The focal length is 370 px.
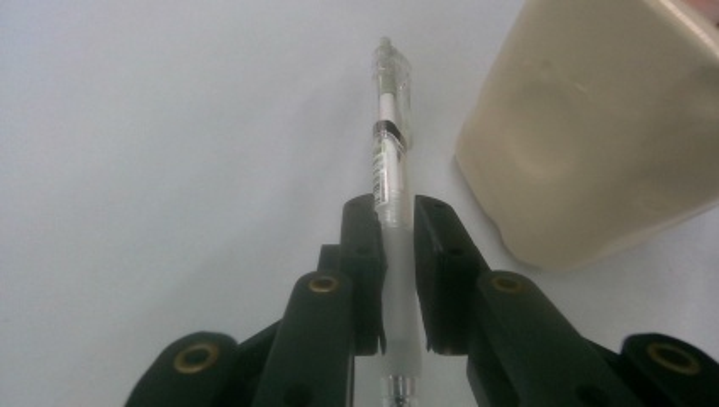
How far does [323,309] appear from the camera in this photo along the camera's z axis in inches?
2.59

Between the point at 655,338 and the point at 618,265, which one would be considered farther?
the point at 618,265

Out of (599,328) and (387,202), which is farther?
(599,328)

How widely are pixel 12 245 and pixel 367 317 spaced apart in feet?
0.508

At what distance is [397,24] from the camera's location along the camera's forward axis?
9.42 inches

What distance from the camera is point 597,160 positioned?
105mm

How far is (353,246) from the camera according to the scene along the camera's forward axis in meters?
0.083

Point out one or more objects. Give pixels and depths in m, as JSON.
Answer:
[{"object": "pen", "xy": [390, 153], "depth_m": 0.101}, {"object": "cup", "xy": [594, 128], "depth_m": 0.102}]

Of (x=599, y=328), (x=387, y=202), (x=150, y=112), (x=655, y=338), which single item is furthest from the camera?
(x=150, y=112)

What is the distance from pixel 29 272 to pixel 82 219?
2.6 cm

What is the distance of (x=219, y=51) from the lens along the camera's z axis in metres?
0.209

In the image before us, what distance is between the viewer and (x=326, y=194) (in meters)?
0.172

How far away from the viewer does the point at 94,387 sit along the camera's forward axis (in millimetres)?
126

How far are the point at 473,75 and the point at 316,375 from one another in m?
0.214

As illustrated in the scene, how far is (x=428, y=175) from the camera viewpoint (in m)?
0.183

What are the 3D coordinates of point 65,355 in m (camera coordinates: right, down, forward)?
(-0.104, 0.054, 0.129)

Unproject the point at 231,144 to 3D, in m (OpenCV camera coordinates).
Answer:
(-0.063, -0.029, 0.179)

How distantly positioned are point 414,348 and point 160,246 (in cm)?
11.7
